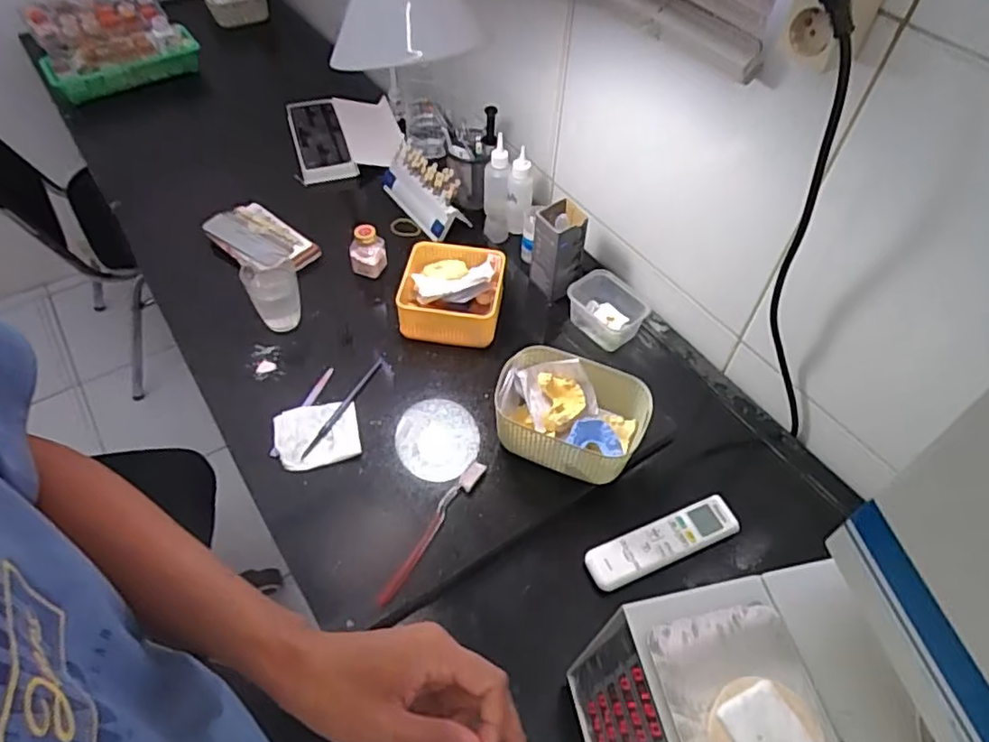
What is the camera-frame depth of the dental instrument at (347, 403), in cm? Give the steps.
Edges: (382, 358), (300, 459)
Actual size parallel to the image plane ≈ 16.3 cm
Apparent size = √((382 − 300)² + (459 − 358)²) = 130 px
Focal length ≈ 640 px
Depth = focal length × actual size / apparent size = 640 × 16.3 / 130 = 80.2 cm
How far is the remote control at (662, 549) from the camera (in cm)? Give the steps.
Edges: (590, 577), (731, 511)
Actual size parallel to the image plane ≈ 17.5 cm
Apparent size = √((731 − 590)² + (577 − 511)²) = 156 px
Depth = focal length × actual size / apparent size = 640 × 17.5 / 156 = 71.8 cm
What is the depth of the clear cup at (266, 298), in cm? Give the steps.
Edges: (285, 263), (285, 333)
Actual size parallel to the image plane ≈ 9.5 cm
Apparent size = 333 − 263 = 70 px
Depth = focal length × actual size / apparent size = 640 × 9.5 / 70 = 86.9 cm
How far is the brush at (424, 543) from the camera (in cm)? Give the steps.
Edges: (480, 462), (377, 604)
Actual size parallel to the image plane ≈ 19.3 cm
Apparent size = √((480 − 377)² + (604 − 462)²) = 175 px
Depth = focal length × actual size / apparent size = 640 × 19.3 / 175 = 70.6 cm
